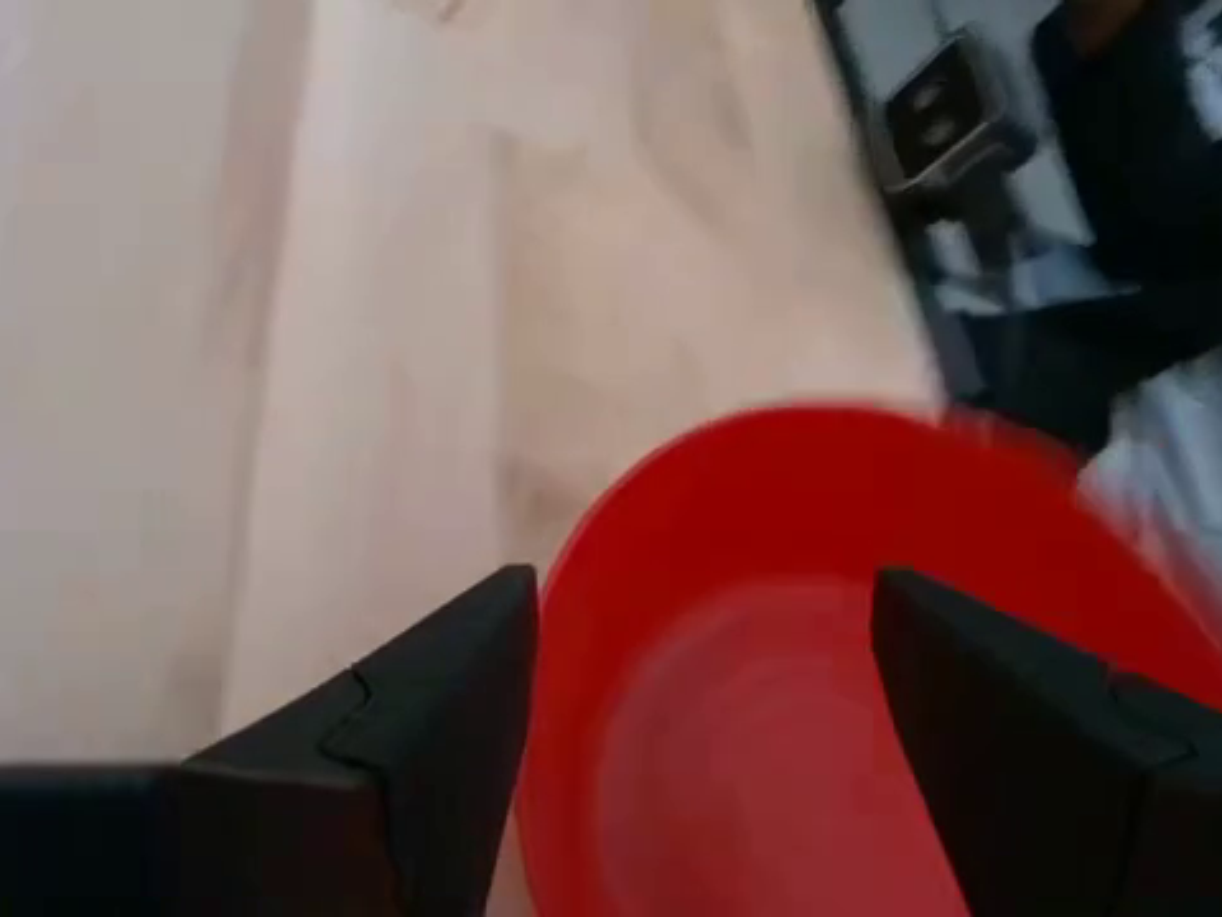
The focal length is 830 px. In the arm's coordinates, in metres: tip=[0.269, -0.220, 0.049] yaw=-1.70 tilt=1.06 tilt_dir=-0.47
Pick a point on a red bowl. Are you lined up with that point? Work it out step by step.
Red bowl: pixel (721, 803)
Spot straight below the gripper: (557, 712)
Error right in the image ≈ 0.038 m
Error up in the image ≈ -0.009 m
Image right, in the arm's axes = (cos(yaw), sin(yaw)) = (cos(-1.70), sin(-1.70)) = (-0.129, -0.992)
Image up, in the arm's axes = (-sin(yaw), cos(yaw)) = (0.992, -0.129)
Move = error right · image right + error up · image up = 0.038 · (-0.129, -0.992) + (-0.009) · (0.992, -0.129) = (-0.014, -0.037) m
New position = tip + move = (0.269, -0.220) + (-0.014, -0.037) = (0.255, -0.257) m
Distance to move = √((-0.014)² + (-0.037)²) = 0.040 m
Lined up (within 0.02 m)? 0.040 ≥ 0.02, so no
